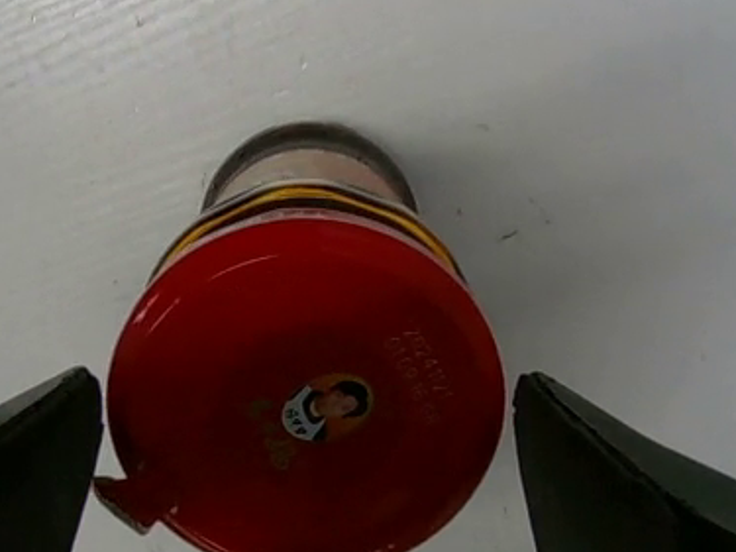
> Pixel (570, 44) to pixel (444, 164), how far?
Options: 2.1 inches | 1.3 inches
2.1 inches
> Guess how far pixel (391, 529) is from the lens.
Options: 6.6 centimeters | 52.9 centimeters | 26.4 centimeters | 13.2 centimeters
13.2 centimeters
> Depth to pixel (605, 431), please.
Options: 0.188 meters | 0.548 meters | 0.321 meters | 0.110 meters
0.110 meters
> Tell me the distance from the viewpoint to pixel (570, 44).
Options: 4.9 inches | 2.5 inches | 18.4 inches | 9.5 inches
9.5 inches
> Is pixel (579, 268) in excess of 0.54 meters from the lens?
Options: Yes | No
No
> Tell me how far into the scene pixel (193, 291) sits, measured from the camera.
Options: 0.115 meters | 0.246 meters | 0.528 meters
0.115 meters
